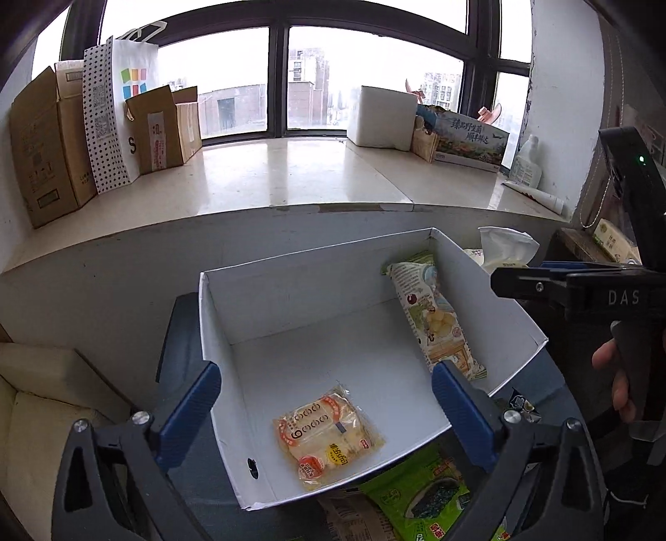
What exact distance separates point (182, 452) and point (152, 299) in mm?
379

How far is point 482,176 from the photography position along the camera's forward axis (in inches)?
22.34

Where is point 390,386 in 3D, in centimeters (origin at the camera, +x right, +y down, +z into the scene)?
(7.1, 11.2, 27.1)

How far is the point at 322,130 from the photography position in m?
0.73

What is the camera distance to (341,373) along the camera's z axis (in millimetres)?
282

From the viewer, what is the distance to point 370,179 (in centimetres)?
41.1

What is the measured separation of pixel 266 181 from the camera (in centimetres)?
37.8

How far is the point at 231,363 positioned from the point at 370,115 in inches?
25.58

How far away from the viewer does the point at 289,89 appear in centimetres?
61.9

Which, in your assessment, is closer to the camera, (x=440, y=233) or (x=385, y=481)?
(x=385, y=481)

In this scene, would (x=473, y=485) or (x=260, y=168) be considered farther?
(x=260, y=168)

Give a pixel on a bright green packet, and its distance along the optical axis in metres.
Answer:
[421, 495], 0.153 metres

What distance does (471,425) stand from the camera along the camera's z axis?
6.9 centimetres

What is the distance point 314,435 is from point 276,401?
0.197ft

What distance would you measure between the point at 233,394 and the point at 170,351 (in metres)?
0.15

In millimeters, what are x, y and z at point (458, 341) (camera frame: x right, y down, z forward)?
(145, 59, 255)

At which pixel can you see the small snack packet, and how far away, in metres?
[329,437], 0.210 metres

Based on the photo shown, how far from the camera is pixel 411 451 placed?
4.82 inches

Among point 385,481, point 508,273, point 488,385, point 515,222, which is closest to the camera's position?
point 508,273
